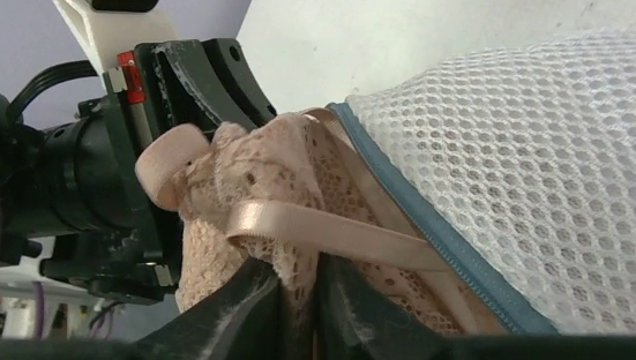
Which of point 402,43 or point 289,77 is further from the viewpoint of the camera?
point 289,77

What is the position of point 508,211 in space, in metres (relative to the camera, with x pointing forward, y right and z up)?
(0.124, 0.047, -0.008)

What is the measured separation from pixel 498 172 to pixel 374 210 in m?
0.034

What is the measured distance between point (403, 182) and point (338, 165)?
0.062 feet

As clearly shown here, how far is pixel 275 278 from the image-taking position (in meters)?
0.113

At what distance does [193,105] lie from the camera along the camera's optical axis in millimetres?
204

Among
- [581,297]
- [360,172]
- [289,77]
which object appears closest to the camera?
[581,297]

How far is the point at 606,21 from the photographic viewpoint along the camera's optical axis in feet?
0.730

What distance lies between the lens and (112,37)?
0.661 feet

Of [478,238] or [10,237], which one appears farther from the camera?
[10,237]

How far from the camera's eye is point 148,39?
0.219 meters

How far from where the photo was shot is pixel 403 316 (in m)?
0.089

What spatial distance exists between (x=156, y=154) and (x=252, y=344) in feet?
0.296

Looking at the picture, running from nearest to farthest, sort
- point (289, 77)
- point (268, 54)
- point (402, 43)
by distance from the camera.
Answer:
point (402, 43) → point (289, 77) → point (268, 54)

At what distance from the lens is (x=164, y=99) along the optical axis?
0.198 meters

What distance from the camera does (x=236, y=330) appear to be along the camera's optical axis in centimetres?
7.9

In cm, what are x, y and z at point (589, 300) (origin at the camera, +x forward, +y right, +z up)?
(11.5, 6.2, -2.8)

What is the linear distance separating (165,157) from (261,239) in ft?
0.165

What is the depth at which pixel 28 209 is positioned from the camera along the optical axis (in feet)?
0.778

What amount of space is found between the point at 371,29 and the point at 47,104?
1.338 feet

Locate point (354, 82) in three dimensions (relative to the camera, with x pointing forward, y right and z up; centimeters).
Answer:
(37.6, 2.7, 7.2)
